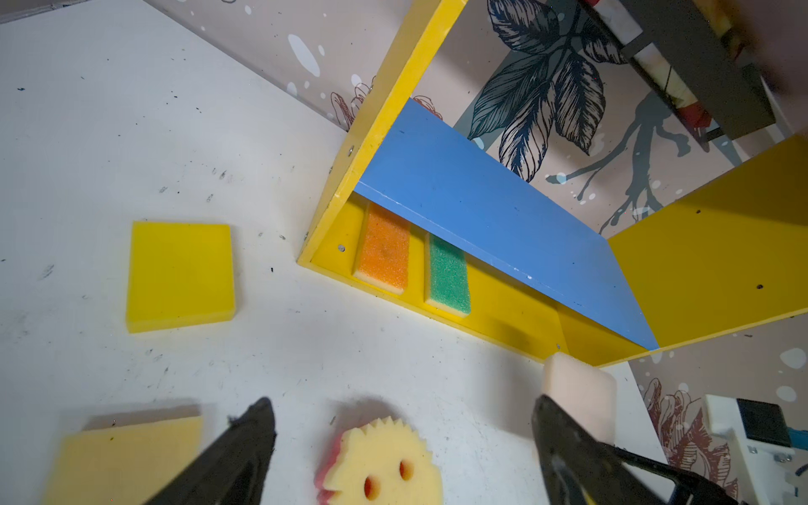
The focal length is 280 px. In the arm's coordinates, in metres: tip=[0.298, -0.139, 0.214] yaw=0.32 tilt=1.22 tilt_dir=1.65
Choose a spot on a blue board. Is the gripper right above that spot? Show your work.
Blue board: pixel (481, 209)
Spot straight below the gripper: (259, 461)
Error right in the image ~ 0.150 m
Error up in the image ~ 0.220 m
Image right, in the arm's axes = (cos(yaw), sin(yaw)) = (cos(0.32), sin(0.32)) = (0.949, 0.315)
Image up, in the arm's axes = (-sin(yaw), cos(yaw)) = (-0.315, 0.949)
Move = error right * image right + error up * image up = 0.150 * (0.949, 0.315) + 0.220 * (-0.315, 0.949) = (0.073, 0.256) m
Target = tip + move = (0.298, -0.139) + (0.073, 0.256) = (0.371, 0.117) m
Distance to move = sqrt(0.073**2 + 0.256**2) = 0.266 m
Lined up (within 0.02 m)? 0.266 >= 0.02, so no
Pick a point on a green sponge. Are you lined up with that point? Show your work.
Green sponge: pixel (448, 275)
Spot straight below the gripper: (259, 461)
Error right in the image ~ 0.194 m
Error up in the image ~ 0.213 m
Image right, in the arm's axes = (cos(yaw), sin(yaw)) = (cos(0.32), sin(0.32)) = (0.949, 0.315)
Image up, in the arm's axes = (-sin(yaw), cos(yaw)) = (-0.315, 0.949)
Move = error right * image right + error up * image up = 0.194 * (0.949, 0.315) + 0.213 * (-0.315, 0.949) = (0.117, 0.263) m
Target = tip + move = (0.298, -0.139) + (0.117, 0.263) = (0.415, 0.124) m
Distance to move = sqrt(0.117**2 + 0.263**2) = 0.288 m
Lined up (within 0.02 m)? 0.288 >= 0.02, so no
